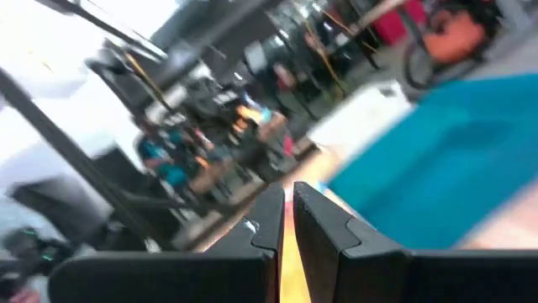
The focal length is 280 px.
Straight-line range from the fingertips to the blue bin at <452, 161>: 33.1 cm.
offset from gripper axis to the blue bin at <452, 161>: Right by 22.6 cm, then down by 8.1 cm.
